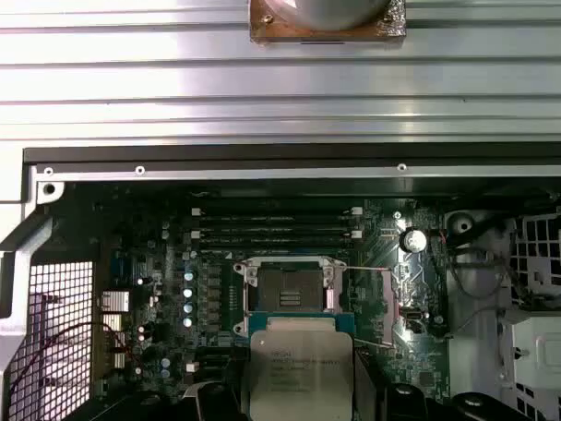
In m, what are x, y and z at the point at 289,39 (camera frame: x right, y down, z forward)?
(0.009, -0.170, 0.366)

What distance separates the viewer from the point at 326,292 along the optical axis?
1.070ft

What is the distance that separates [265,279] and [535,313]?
209 millimetres

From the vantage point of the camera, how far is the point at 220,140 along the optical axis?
36.6cm

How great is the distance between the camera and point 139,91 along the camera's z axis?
1.218 feet

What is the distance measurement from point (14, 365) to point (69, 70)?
0.955 feet

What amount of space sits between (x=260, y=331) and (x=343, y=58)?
30.9 cm

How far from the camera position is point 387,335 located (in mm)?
327

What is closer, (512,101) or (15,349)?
(15,349)

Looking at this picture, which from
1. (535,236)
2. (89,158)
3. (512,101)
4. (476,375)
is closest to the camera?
(89,158)

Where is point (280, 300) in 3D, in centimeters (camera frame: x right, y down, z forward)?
(0.0, 8.2, 32.9)

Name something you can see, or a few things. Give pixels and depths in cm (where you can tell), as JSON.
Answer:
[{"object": "cpu", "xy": [299, 366], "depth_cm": 14.7}, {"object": "thin wire lever", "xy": [371, 269]}]

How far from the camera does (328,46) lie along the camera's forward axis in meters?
0.372

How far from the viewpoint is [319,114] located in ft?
1.207

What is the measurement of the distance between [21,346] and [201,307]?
14.1cm

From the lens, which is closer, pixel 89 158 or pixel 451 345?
pixel 89 158

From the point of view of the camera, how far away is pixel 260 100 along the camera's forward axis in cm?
37.0

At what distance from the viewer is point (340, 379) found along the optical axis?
5.69 inches
